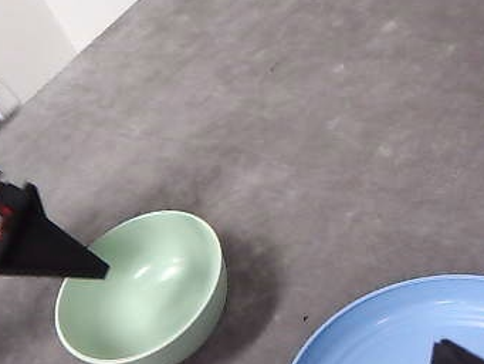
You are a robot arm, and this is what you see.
If the gripper were to line up with the green bowl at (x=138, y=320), would it shift left or right?
Left, that's it.
Along the approach vector, what's the offset from the TCP to the green bowl in centimetres?
34.3 cm in the pointing direction.
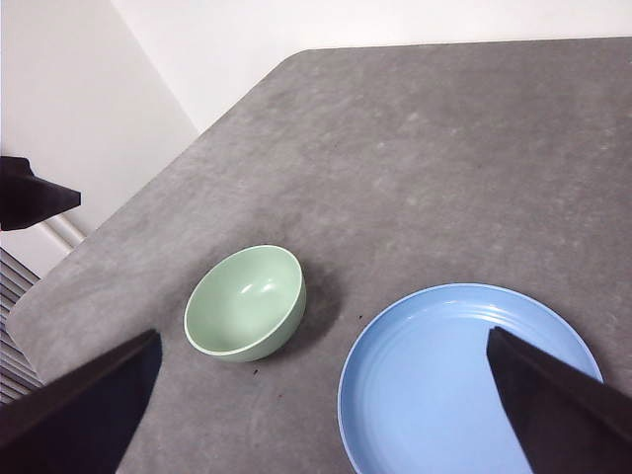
If the gripper were to line up with the blue plate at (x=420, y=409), would it shift left or right?
Right, that's it.
Along the approach vector, what's the offset from the TCP to the green bowl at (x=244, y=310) in centimetres?
35.1 cm in the pointing direction.
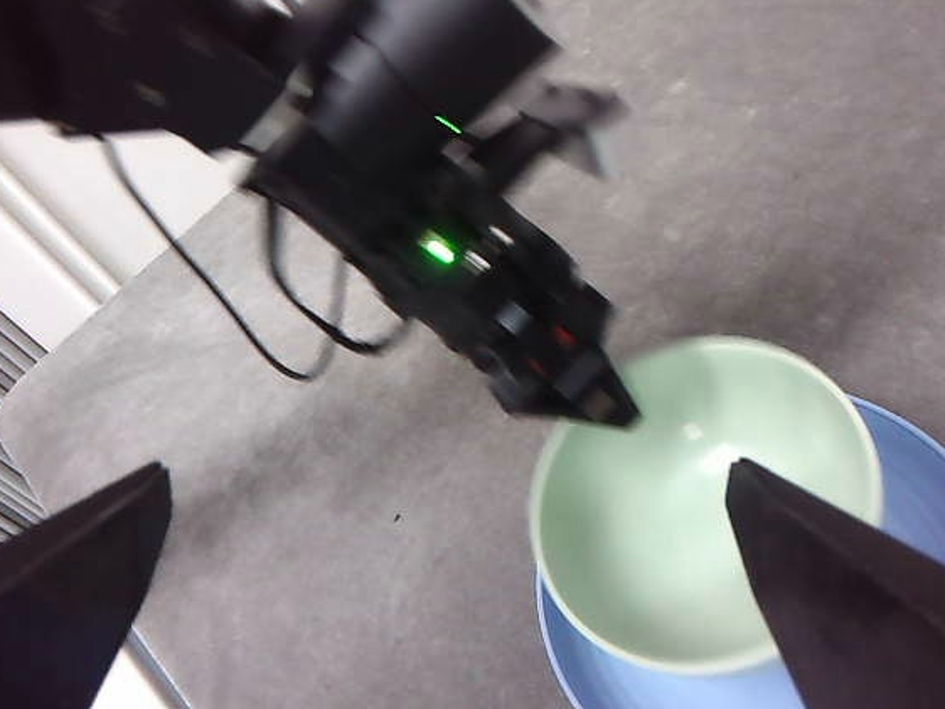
If the gripper were to line up with the blue plate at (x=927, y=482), would it shift left or right?
Right, that's it.
Along the approach vector, what's the offset from the TCP to the green bowl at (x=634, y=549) in centimetres?
15.7 cm in the pointing direction.
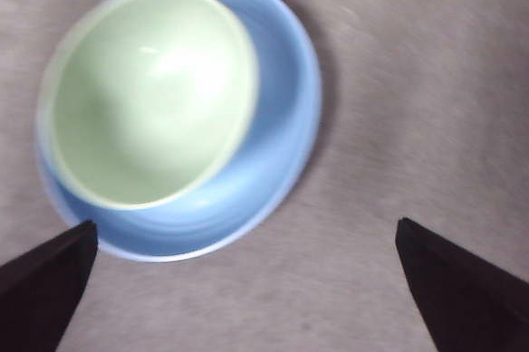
If the gripper were to line up with the green bowl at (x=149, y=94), would it shift left or right?
Left, that's it.
Along the approach vector, what's the offset from the TCP to the blue plate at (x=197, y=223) in centimetres?
13.2 cm in the pointing direction.
